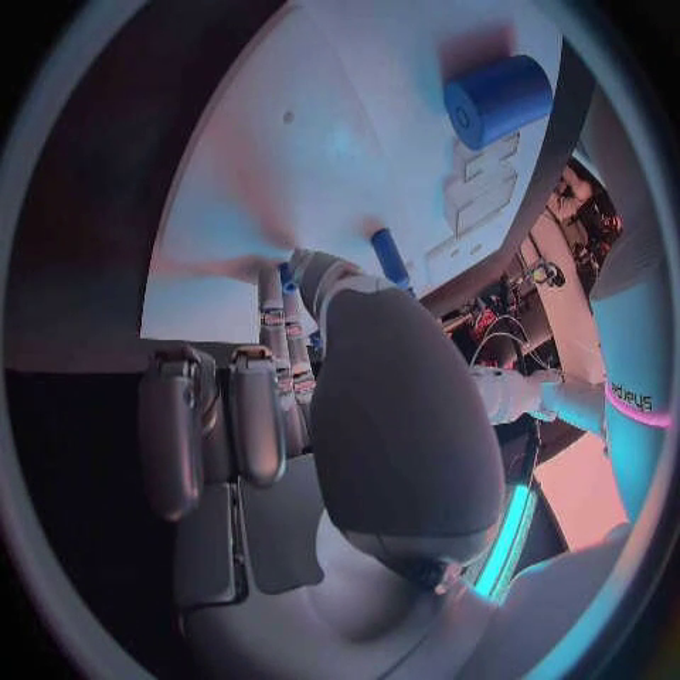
Question: Quick one: depth of the point at (216, 213)? Tell me briefly.
Answer: About 3.1 in.

Question: How far off is the point at (199, 267) from whoever took this picture? Tell me briefly.
Answer: About 4.0 in.

Question: Say whether the point at (220, 318) is located less than 5 in from the camera that shot this. (Y/N)
Answer: N

Question: am i right that the point at (405, 279) is further from camera than the point at (354, 252)
(Y/N)
Answer: N

Question: Tell me the distance between the camera and the point at (262, 259). Answer in a sentence.
Answer: That's 4.9 in.

Question: Estimate how far from the lens the point at (472, 207) is. Tell me briefly.
Answer: 4.8 in.

